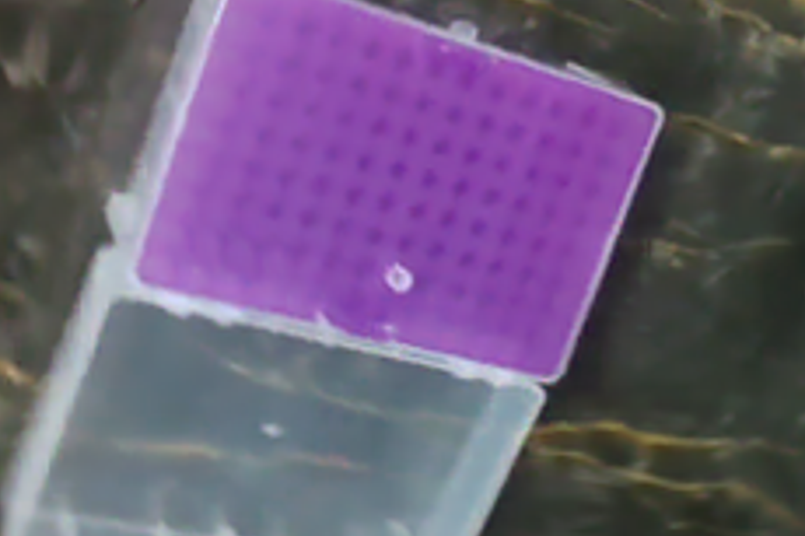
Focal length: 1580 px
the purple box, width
80 mm

